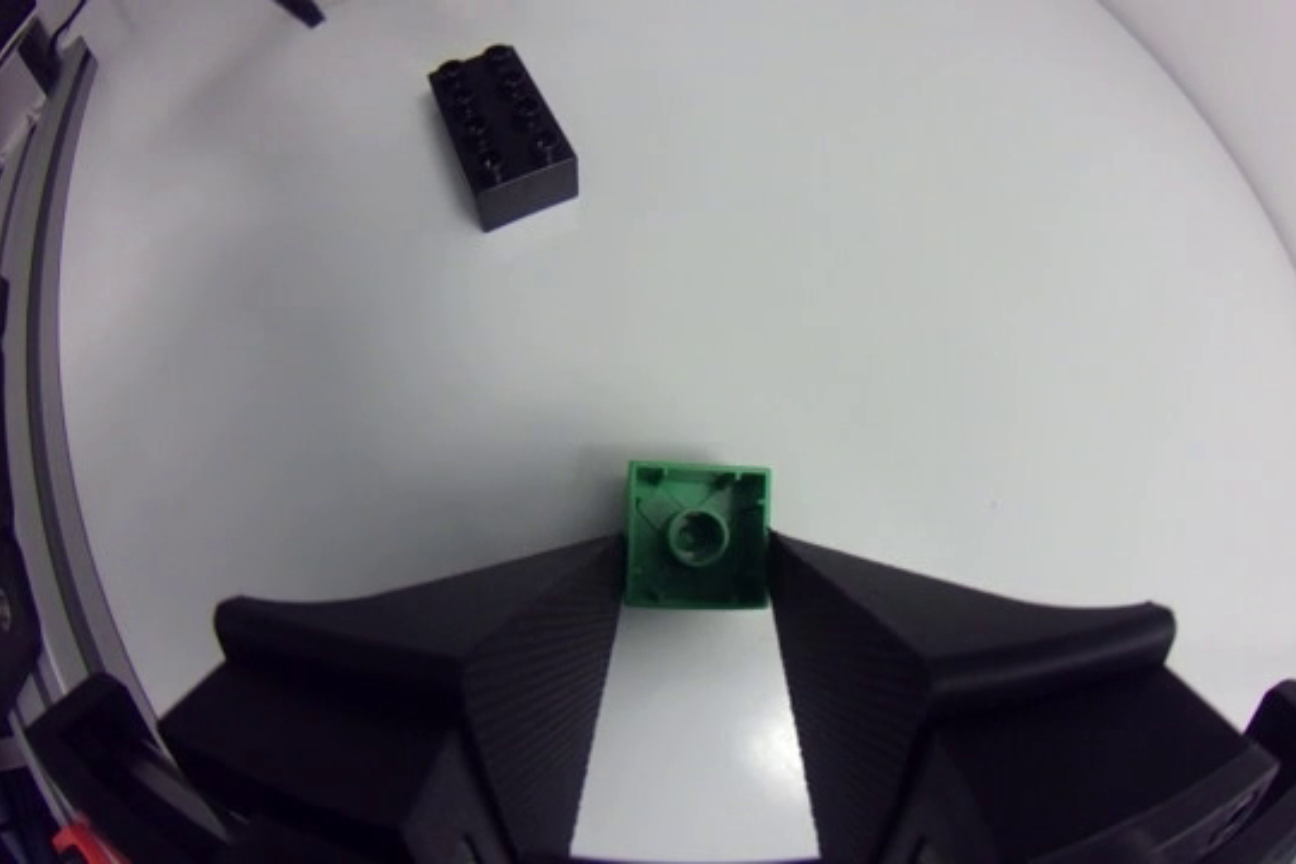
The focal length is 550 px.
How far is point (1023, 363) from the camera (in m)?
0.17
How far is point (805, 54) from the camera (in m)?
0.20
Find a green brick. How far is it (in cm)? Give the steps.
Pixel: (694, 502)
Opposite edges: (695, 608), (699, 467)
Size in the image = sqrt((699 - 695)**2 + (608 - 467)**2) = 141 px
Physical size ~ 3.1 cm
Distance from the camera = focal length * physical size / size in the image = 550 * 3.1 / 141 = 12.1 cm
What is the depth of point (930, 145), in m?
0.19
